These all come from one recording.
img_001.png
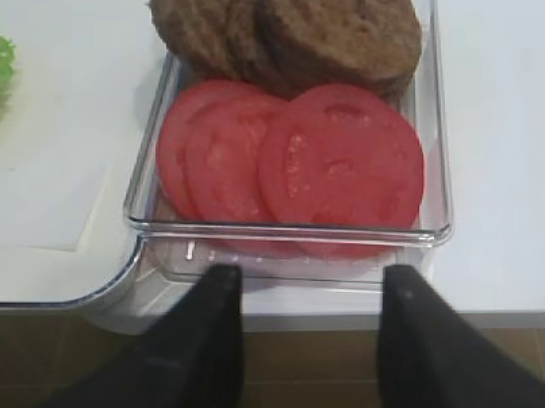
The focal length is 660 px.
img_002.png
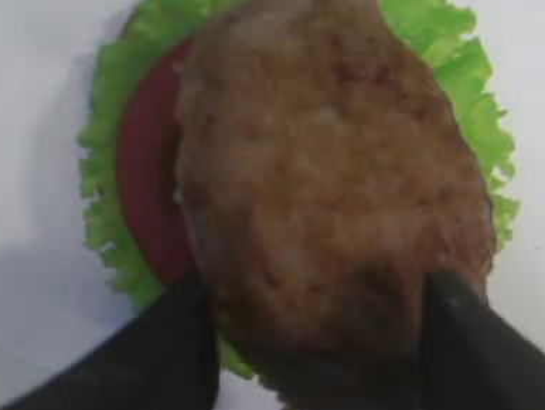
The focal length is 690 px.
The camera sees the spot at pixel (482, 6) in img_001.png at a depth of 406 mm.
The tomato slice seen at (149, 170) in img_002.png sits 163 mm from the camera.
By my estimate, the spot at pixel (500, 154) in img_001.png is 339 mm from the camera.
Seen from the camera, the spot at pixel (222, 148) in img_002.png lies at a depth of 117 mm.
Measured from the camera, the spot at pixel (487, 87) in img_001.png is 367 mm away.
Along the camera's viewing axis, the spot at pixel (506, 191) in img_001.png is 326 mm out.
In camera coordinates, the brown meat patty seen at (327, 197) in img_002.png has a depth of 114 mm.
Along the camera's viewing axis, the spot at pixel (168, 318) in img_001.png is 97 mm out.
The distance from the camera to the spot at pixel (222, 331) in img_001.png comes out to 101 mm.
